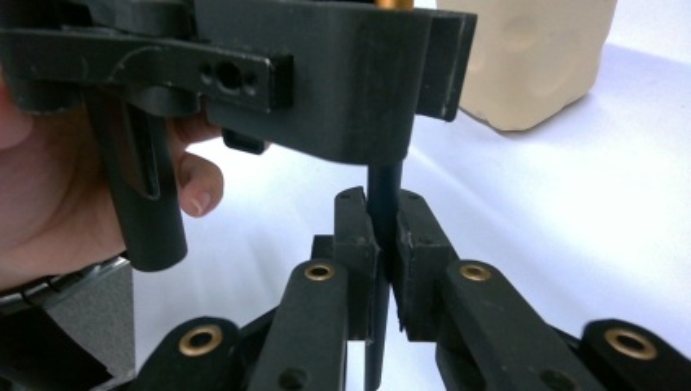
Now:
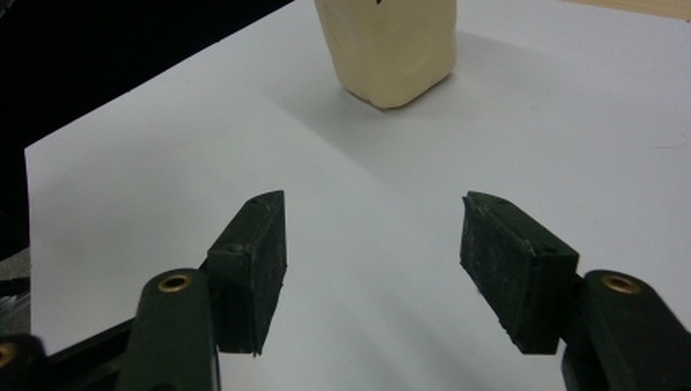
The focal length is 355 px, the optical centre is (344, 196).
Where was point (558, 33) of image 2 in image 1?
out of view
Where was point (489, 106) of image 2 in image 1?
[641, 138]
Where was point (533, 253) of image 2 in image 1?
on the gripper
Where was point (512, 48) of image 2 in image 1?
[668, 63]
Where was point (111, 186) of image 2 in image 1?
hidden
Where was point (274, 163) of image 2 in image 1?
hidden
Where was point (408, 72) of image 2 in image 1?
[542, 93]
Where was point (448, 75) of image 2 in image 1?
[584, 96]
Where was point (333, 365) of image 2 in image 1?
out of view
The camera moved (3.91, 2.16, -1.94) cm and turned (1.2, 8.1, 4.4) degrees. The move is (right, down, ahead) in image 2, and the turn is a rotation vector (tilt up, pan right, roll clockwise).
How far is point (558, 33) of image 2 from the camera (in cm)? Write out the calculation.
Match in image 1: out of view, so can't triangulate
Estimated depth: about 29.0 cm
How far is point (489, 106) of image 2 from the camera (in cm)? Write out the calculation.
Match in image 1: (641, 138)
Lens distortion: small
Corrected for the turn = (641, 138) rotated by (-1.2, -8.1, -4.4) degrees = (559, 132)
Parallax in x = 559 - 489 = 70 px
Pixels from centre = 559 - 344 = 215 px
Depth = (focal length * move right - pixels from centre * move ahead) / parallax = (355 * 3.91 - 215 * (-1.94)) / 70 = (1388.05 - (-417.1)) / 70 = 1805.15 / 70 = 25.8 cm
